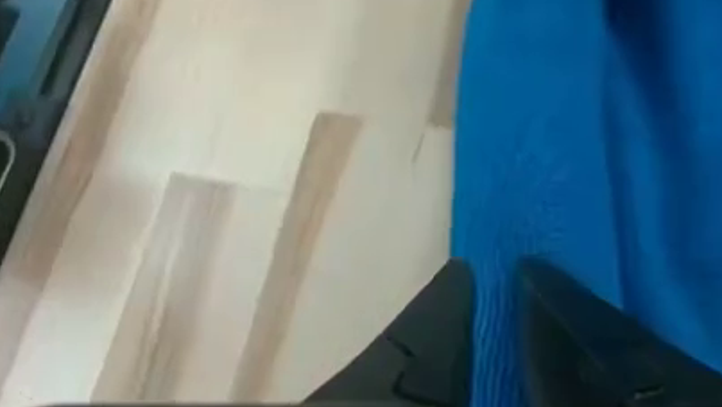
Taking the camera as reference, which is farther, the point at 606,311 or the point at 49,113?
the point at 49,113

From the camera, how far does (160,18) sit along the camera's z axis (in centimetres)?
22.0

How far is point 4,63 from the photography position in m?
0.222

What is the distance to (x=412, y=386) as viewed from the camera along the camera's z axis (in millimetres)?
62

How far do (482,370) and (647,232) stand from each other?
0.163ft

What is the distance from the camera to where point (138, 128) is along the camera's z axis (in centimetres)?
20.7

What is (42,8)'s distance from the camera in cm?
23.4

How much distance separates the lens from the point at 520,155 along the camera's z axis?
0.394 feet

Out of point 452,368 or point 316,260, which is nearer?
point 452,368

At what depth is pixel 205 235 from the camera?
18.2 cm

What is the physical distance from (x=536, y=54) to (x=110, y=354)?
0.147 meters

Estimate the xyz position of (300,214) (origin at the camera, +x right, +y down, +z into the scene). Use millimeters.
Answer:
(-17, 3, 171)

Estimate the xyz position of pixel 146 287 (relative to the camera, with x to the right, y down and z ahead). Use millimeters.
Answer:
(-63, 25, 185)

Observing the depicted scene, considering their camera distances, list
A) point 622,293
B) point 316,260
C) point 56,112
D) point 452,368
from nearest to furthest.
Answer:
point 452,368, point 622,293, point 316,260, point 56,112

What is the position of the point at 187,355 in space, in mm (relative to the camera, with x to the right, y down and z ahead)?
(-48, 42, 172)

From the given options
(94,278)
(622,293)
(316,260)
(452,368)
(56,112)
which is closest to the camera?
(452,368)

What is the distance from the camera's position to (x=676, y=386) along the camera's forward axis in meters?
0.058

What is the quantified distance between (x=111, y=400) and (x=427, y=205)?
4.18 inches

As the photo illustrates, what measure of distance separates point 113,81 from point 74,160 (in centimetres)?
3.1

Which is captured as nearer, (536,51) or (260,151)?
(536,51)

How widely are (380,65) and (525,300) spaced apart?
0.339 ft

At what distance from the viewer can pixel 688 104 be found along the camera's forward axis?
5.02 inches

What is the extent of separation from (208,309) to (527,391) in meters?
0.106
